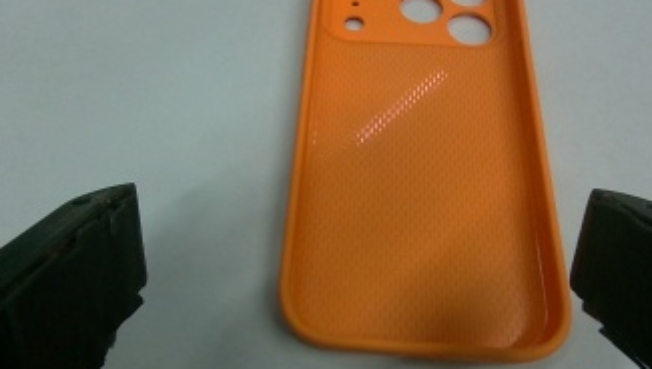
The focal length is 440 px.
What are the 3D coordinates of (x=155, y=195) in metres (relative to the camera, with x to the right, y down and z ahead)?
(-0.054, 0.004, 0.136)

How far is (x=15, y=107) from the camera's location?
0.152 metres

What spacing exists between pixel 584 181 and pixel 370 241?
71 mm

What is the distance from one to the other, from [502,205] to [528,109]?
0.120ft

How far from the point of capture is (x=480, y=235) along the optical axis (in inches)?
5.09

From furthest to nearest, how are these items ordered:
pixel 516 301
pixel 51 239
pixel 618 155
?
pixel 618 155
pixel 516 301
pixel 51 239

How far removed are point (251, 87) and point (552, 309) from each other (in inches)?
4.62

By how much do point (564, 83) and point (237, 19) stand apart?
12.4 cm

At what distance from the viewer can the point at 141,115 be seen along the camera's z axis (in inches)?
5.92

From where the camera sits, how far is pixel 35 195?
0.447ft

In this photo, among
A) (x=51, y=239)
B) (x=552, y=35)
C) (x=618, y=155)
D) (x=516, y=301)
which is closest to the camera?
(x=51, y=239)

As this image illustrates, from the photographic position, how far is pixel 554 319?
11.6 cm

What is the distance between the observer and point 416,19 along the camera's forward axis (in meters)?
0.169

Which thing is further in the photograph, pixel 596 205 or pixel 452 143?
pixel 452 143

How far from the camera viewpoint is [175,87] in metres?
0.156

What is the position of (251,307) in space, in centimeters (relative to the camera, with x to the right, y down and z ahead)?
(-2.1, 3.4, 12.1)

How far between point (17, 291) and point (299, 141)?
90 mm

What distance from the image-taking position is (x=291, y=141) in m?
0.145

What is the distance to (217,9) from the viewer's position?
17.3 centimetres

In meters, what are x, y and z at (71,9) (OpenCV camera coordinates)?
(-0.104, -0.071, 0.174)

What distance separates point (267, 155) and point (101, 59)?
78 mm
